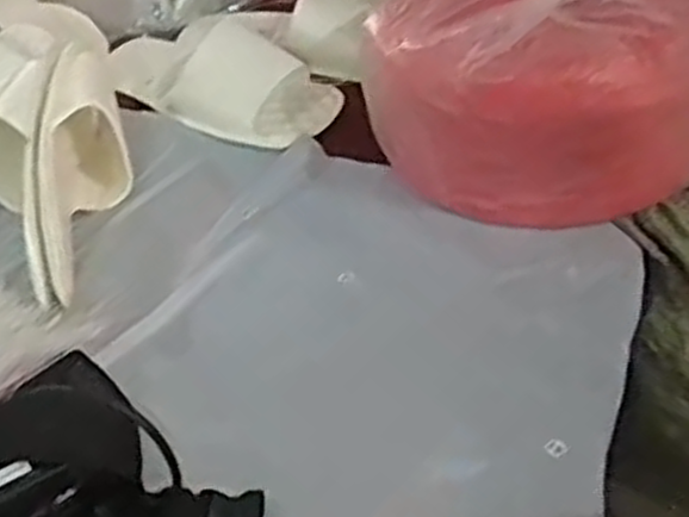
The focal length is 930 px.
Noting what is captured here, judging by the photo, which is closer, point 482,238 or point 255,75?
point 482,238

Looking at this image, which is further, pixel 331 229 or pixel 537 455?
pixel 331 229

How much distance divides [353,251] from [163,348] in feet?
0.56

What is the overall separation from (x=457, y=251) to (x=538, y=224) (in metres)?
0.07

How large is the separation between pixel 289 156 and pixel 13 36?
28.9 cm

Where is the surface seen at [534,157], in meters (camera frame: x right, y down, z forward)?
(0.144, -0.077, 0.705)

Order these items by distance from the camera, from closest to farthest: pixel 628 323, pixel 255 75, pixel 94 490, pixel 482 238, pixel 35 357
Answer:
pixel 94 490 → pixel 35 357 → pixel 628 323 → pixel 482 238 → pixel 255 75

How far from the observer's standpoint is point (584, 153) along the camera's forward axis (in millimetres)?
717

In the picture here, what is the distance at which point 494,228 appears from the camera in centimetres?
76.7

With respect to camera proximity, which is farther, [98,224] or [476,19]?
[98,224]

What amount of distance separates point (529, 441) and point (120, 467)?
0.842 ft

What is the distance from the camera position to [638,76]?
2.217ft

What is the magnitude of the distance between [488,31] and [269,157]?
253 mm

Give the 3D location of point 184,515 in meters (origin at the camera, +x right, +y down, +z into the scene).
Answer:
(-0.095, 0.152, 0.562)

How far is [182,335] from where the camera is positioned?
690 mm

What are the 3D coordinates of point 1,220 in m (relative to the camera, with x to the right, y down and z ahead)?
(-0.294, -0.032, 0.792)

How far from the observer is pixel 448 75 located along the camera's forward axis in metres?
0.69

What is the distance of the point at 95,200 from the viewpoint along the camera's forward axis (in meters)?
0.82

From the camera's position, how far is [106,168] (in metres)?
0.84

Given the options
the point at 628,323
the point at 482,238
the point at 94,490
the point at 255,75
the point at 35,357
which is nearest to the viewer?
the point at 94,490

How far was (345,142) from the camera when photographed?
0.92 metres

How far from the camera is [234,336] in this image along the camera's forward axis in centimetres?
68.7

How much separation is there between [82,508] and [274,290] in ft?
0.76
